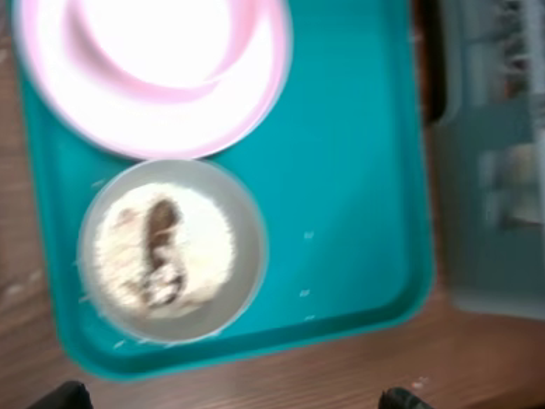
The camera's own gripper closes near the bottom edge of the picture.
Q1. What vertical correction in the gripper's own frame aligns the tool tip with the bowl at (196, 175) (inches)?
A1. 0.9 down

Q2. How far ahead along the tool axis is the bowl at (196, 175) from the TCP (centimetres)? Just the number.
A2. 23.3

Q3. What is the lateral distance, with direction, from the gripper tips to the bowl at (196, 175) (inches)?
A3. 1.1 to the left

